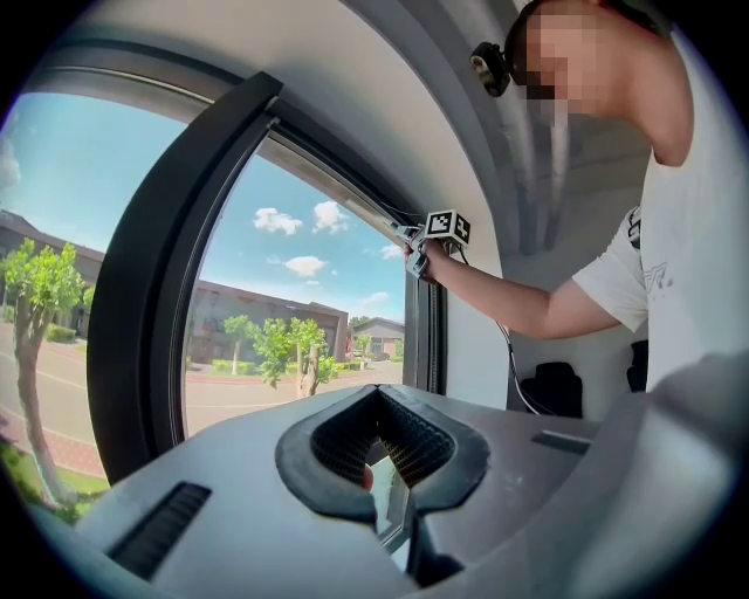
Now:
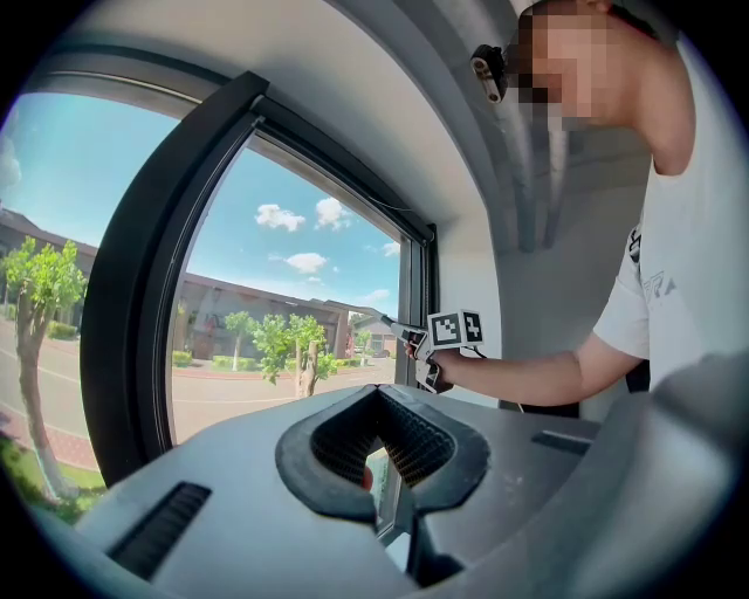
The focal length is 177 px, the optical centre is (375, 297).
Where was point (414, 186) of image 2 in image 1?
[422, 191]
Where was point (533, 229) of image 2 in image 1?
[534, 232]
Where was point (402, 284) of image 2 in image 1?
[409, 287]
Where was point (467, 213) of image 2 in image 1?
[472, 217]
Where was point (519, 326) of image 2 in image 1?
hidden
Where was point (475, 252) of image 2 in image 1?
[480, 255]
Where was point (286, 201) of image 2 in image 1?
[300, 204]
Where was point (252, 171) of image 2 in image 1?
[267, 173]
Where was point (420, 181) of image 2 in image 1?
[428, 187]
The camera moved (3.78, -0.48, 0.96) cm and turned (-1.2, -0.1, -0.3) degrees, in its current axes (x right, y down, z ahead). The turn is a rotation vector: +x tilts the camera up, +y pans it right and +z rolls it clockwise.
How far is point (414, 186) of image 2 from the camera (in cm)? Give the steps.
Same point in image 1: (422, 191)
Lens distortion: too large to triangulate
Estimated depth ≈ 64.3 cm
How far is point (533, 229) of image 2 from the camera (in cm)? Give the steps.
Same point in image 1: (534, 232)
Lens distortion: too large to triangulate
Estimated depth ≈ 106.9 cm
